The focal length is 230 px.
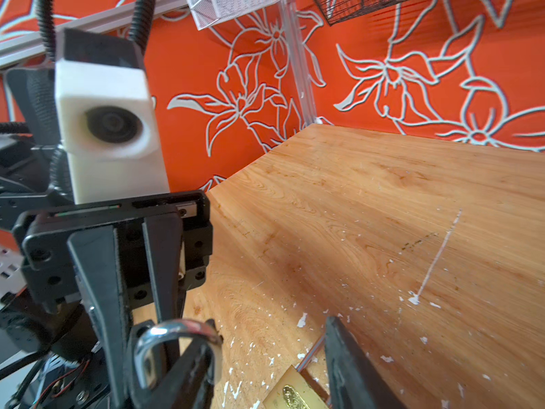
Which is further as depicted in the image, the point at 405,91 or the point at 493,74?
the point at 405,91

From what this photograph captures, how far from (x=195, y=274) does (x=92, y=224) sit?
75 mm

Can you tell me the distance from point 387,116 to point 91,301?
2.291 feet

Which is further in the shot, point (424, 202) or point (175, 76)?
point (175, 76)

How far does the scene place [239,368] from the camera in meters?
0.290

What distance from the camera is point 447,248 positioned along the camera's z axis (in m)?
0.318

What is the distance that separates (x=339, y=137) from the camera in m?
0.680

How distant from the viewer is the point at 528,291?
25.4 cm

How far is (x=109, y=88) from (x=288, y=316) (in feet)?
1.013

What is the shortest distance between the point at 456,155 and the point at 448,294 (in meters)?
0.303

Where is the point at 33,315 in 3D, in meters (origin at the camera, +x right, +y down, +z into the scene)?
(-0.293, 0.127, 0.285)

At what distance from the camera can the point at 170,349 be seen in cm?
10.2

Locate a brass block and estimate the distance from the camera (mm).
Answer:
[293,393], 241 mm

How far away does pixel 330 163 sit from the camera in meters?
0.581

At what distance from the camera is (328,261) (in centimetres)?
36.5

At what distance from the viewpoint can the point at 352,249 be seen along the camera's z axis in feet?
1.203

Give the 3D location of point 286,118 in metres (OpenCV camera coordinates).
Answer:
(0.052, -0.292, 0.821)

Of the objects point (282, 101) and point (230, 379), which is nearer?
point (230, 379)
